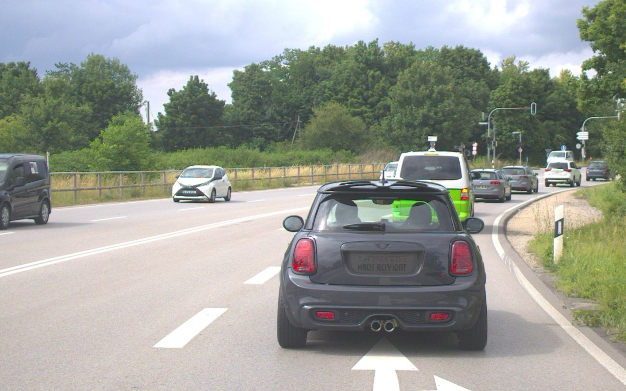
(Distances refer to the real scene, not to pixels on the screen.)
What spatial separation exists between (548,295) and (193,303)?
177 inches

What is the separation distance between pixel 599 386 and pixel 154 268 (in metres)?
10.9

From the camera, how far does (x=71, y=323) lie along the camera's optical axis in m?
12.8

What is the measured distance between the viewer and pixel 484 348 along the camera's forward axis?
10.3 meters

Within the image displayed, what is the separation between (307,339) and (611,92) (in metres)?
34.4

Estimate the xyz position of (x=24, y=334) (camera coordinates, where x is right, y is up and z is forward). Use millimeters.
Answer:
(-2588, -1241, 11889)

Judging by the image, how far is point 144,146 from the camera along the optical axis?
223 feet

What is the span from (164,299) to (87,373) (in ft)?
17.4

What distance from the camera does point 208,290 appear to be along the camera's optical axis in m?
16.3

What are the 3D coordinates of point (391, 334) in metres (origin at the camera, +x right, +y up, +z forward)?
(0.61, -1.07, 10.26)

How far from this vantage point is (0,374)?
9.81 metres

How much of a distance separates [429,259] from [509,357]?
1381 millimetres

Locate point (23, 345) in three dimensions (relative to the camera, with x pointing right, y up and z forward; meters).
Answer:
(-2.45, -1.26, 11.26)

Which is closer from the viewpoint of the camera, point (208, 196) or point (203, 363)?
point (203, 363)

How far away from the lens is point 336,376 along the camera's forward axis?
9.82 m

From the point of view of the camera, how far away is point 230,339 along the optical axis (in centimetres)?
1181

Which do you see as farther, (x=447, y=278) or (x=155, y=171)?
(x=155, y=171)

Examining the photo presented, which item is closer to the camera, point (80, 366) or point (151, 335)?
point (80, 366)

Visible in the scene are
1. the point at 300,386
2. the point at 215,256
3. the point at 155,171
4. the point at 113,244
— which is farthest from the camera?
the point at 155,171

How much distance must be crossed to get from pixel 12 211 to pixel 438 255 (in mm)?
22685

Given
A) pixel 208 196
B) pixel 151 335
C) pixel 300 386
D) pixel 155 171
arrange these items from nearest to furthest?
pixel 300 386
pixel 151 335
pixel 208 196
pixel 155 171

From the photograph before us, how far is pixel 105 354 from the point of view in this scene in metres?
10.8

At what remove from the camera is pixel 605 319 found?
41.5 feet
